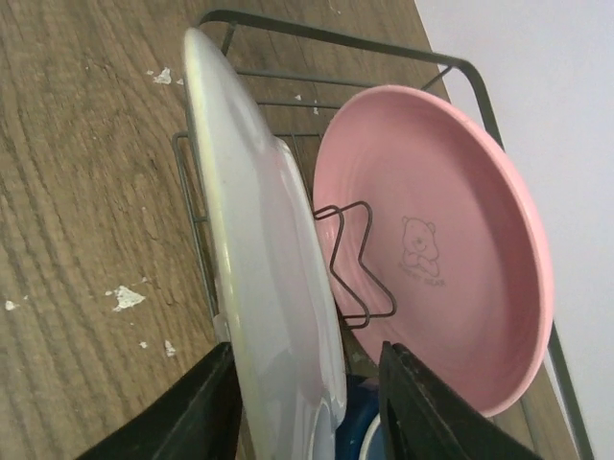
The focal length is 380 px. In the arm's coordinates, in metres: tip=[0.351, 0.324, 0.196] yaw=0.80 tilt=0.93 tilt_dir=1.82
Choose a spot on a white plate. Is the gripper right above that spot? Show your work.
White plate: pixel (273, 289)
Spot straight below the gripper: (303, 364)
Error right in the picture ≈ -0.013 m
Error up in the picture ≈ 0.018 m
Picture right, in the arm's axes = (cos(yaw), sin(yaw)) = (cos(0.80), sin(0.80)) = (0.697, 0.717)
Picture up, in the arm's axes = (-sin(yaw), cos(yaw)) = (-0.717, 0.697)
Move = error right × picture right + error up × picture up = -0.013 × (0.697, 0.717) + 0.018 × (-0.717, 0.697) = (-0.022, 0.003) m
Target = tip + move = (0.351, 0.324) + (-0.022, 0.003) = (0.329, 0.327) m
Length of the move = √((-0.022)² + 0.003²) = 0.022 m
Lined up (within 0.02 m)? 0.022 ≥ 0.02, so no
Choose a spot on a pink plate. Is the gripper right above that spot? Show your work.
Pink plate: pixel (457, 246)
Spot straight below the gripper: (303, 364)
Error right in the picture ≈ 0.122 m
Error up in the picture ≈ 0.058 m
Picture right, in the arm's axes = (cos(yaw), sin(yaw)) = (cos(0.80), sin(0.80)) = (0.697, 0.717)
Picture up, in the arm's axes = (-sin(yaw), cos(yaw)) = (-0.717, 0.697)
Move = error right × picture right + error up × picture up = 0.122 × (0.697, 0.717) + 0.058 × (-0.717, 0.697) = (0.043, 0.128) m
Target = tip + move = (0.351, 0.324) + (0.043, 0.128) = (0.394, 0.452) m
Length of the move = √(0.043² + 0.128²) = 0.135 m
Lined up (within 0.02 m)? 0.135 ≥ 0.02, so no
